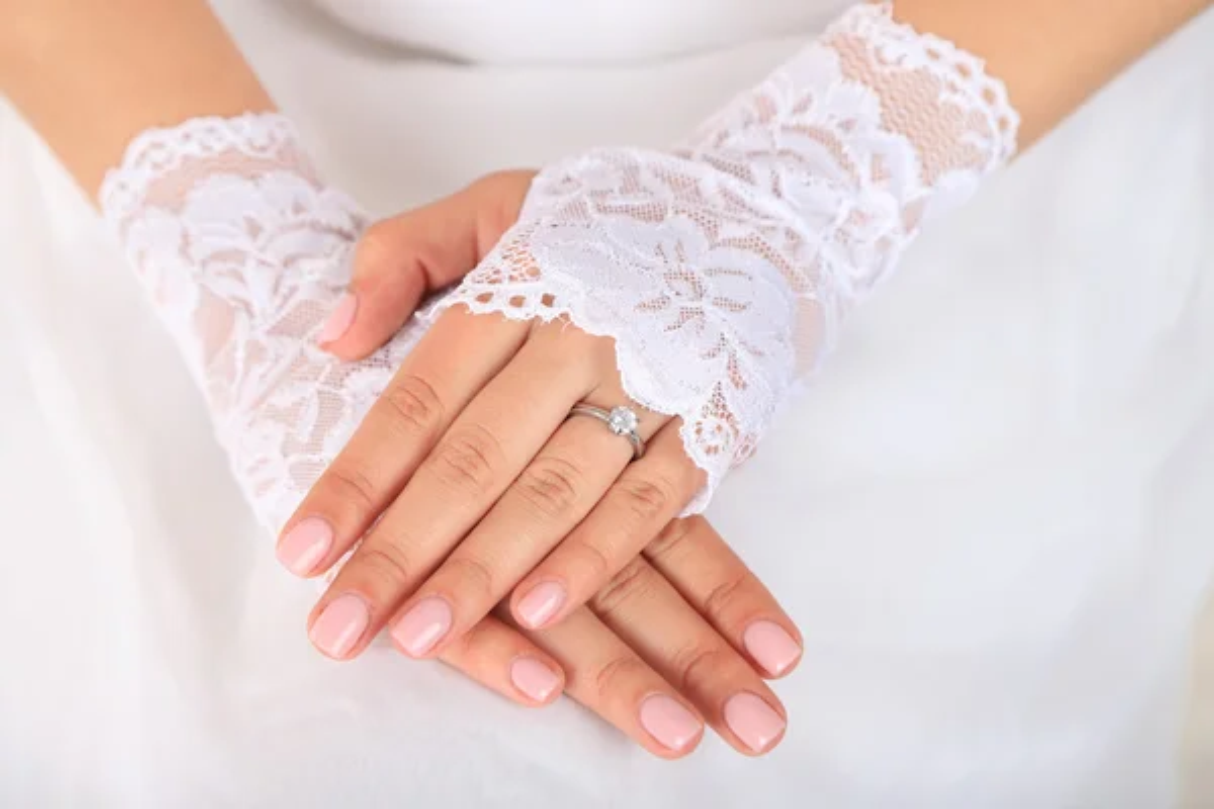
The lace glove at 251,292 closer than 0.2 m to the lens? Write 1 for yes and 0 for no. 0
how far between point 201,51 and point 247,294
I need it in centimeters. Close to 7 cm.
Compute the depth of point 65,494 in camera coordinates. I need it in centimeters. Estimated at 38 cm.
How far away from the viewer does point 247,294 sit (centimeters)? I'd say 40 cm.
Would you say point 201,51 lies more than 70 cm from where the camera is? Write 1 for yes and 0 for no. 0
